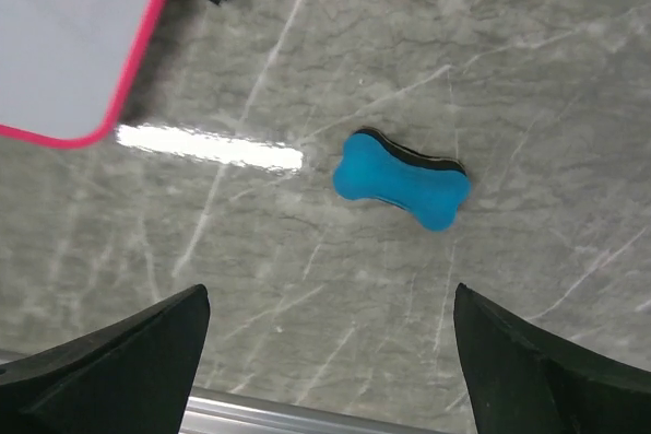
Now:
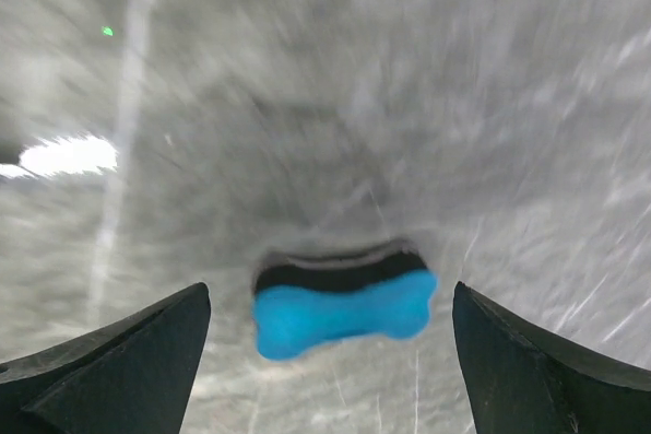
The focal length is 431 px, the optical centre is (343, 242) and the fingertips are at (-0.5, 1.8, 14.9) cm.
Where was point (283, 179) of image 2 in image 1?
[390, 46]
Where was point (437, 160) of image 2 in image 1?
[502, 61]
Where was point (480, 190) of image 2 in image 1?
[532, 98]
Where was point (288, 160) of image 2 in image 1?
[397, 32]
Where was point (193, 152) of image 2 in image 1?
[341, 9]
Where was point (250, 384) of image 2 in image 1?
[322, 216]
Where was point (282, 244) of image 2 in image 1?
[376, 96]
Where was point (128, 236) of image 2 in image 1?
[284, 58]
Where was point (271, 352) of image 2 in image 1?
[341, 188]
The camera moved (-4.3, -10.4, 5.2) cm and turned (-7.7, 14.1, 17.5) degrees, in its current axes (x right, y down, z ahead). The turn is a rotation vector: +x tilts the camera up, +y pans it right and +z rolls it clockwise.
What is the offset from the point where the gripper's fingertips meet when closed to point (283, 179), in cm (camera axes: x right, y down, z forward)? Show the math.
Same point in image 1: (390, 46)
Lens distortion: small
Without the rotation = (390, 46) rotated by (7.7, -14.1, -17.5) degrees = (207, -22)
Shift in y = -22 - 179 = -201 px
Pixels from centre = -22 - 242 = -264 px
Depth = (focal length × move down - pixels from centre × move ahead) / shift = (431 × (-10.4) - (-264) × 5.2) / (-201) = (-4482.4 - (-1372.8)) / (-201) = -3109.6 / (-201) = 15.5 cm
Right of the camera = (x - centre x) × depth / focal length = (283 - 343) × 15.5 / 431 = -2.2 cm
Down from the camera = (y - centre y) × depth / focal length = (179 - 242) × 15.5 / 431 = -2.3 cm
Offset = (right, down, depth) - fingertips = (-2.2, -2.3, 15.5) - (-0.5, 1.8, 14.9) = (-1.7, -4.1, 0.6) cm
Between the fingers? no
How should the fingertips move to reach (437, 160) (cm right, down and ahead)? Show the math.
Same point in image 1: (502, 61)
Lens distortion: small
Without the rotation = (502, 61) rotated by (7.7, -14.1, -17.5) degrees = (327, -27)
Shift in y = -27 - 160 = -187 px
Pixels from centre = -27 - 242 = -269 px
Depth = (focal length × move down - pixels from centre × move ahead) / shift = (431 × (-10.4) - (-269) × 5.2) / (-187) = (-4482.4 - (-1398.8)) / (-187) = -3083.6 / (-187) = 16.5 cm
Right of the camera = (x - centre x) × depth / focal length = (437 - 343) × 16.5 / 431 = 3.6 cm
Down from the camera = (y - centre y) × depth / focal length = (160 - 242) × 16.5 / 431 = -3.1 cm
Offset = (right, down, depth) - fingertips = (3.6, -3.1, 16.5) - (-0.5, 1.8, 14.9) = (4.1, -4.9, 1.6) cm
Between the fingers? no
